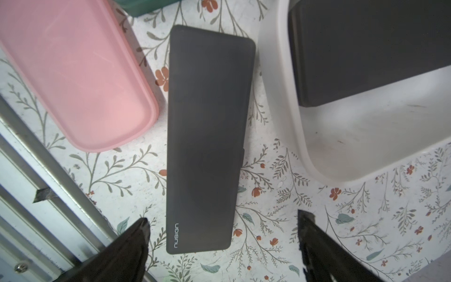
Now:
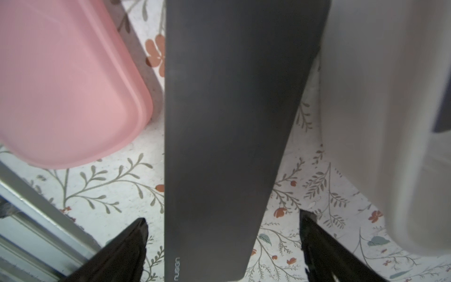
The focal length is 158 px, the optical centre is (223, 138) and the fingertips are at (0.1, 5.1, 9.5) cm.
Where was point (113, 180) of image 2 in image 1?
[128, 167]
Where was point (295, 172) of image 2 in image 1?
[262, 156]
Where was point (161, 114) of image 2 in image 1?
[165, 115]
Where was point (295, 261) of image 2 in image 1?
[277, 242]
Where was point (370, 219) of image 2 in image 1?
[331, 197]
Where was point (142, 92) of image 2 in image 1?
[153, 99]
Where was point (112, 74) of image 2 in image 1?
[136, 89]
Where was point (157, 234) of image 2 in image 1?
[159, 215]
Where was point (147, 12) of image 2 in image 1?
[157, 54]
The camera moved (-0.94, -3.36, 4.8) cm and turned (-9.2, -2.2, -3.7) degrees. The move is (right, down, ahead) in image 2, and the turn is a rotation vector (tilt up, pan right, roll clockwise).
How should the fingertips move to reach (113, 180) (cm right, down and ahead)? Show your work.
Match in image 1: (128, 167)
Lens distortion: small
Without the rotation = (128, 167) rotated by (9.2, 2.2, 3.7) degrees = (136, 135)
Shift in y = 135 - 180 = -45 px
Pixels from centre = 135 - 138 = -3 px
Depth = (focal length * move down - pixels from centre * move ahead) / shift = (158 * (-3.36) - (-3) * 4.8) / (-45) = (-530.88 - (-14.4)) / (-45) = -516.48 / (-45) = 11.5 cm
Right of the camera: about -8.1 cm
Down from the camera: about 2.9 cm
Offset = (right, down, depth) - fingertips = (-8.1, 2.9, 11.5) - (0.1, 5.1, 9.5) = (-8.2, -2.2, 2.0) cm
Would closing now pinch that exact spot? no
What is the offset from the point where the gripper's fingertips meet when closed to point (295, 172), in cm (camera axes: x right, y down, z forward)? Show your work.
Match in image 1: (262, 156)
Lens distortion: small
Without the rotation = (262, 156) rotated by (9.2, 2.2, 3.7) degrees = (268, 133)
Shift in y = 133 - 172 = -39 px
Pixels from centre = 133 - 138 = -5 px
Depth = (focal length * move down - pixels from centre * move ahead) / shift = (158 * (-3.36) - (-5) * 4.8) / (-39) = (-530.88 - (-24)) / (-39) = -506.88 / (-39) = 13.0 cm
Right of the camera: about 5.9 cm
Down from the camera: about 2.6 cm
Offset = (right, down, depth) - fingertips = (5.9, 2.6, 13.0) - (0.1, 5.1, 9.5) = (5.8, -2.5, 3.5) cm
Would closing now pinch that exact spot? no
